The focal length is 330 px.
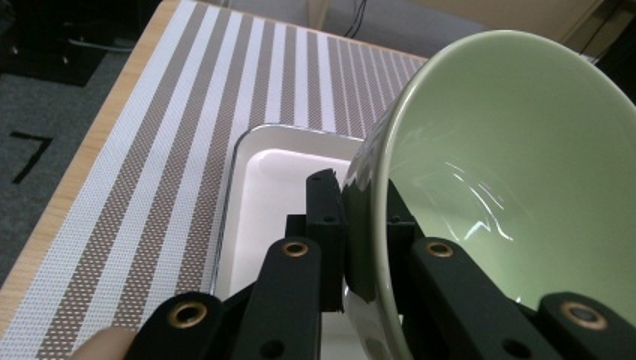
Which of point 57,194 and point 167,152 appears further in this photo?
point 167,152

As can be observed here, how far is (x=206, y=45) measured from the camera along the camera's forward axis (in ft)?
0.920

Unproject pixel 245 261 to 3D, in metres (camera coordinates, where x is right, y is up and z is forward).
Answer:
(-0.038, -0.044, 0.172)

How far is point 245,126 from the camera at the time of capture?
234mm

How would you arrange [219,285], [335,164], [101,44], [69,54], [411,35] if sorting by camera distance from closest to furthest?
[219,285] < [335,164] < [69,54] < [101,44] < [411,35]

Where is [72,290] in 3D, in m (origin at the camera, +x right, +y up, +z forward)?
(-0.109, -0.050, 0.144)

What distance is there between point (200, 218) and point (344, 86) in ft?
0.608

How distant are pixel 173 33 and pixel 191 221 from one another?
186mm

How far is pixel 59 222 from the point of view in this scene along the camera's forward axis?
6.27 inches

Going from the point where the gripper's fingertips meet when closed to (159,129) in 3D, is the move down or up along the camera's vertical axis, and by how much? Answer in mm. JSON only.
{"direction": "up", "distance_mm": 39}

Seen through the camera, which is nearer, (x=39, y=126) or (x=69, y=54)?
(x=39, y=126)

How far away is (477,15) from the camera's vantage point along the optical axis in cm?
146.6

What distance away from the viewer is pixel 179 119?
0.221m

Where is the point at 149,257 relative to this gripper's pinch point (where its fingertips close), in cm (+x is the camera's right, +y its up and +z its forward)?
(-9.4, -3.2, 4.8)

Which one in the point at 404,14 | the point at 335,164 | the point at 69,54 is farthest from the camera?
the point at 404,14

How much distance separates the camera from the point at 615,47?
123.4 centimetres

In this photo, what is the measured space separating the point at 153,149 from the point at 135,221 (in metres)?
0.051

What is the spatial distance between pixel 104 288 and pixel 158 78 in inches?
6.16

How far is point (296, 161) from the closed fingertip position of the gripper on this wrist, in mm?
116

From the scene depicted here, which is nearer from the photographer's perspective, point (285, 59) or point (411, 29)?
point (285, 59)

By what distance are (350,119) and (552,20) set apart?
1.758 m

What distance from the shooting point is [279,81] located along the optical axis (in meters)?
0.278

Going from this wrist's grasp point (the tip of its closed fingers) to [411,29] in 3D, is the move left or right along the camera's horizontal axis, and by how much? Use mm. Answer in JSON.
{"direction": "right", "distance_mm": 599}

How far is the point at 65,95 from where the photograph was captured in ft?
3.283

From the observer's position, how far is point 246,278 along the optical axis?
167 millimetres

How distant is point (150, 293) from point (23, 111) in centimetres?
111.9

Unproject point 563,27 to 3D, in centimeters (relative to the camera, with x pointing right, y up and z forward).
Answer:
(117.0, 71.9, 152.6)
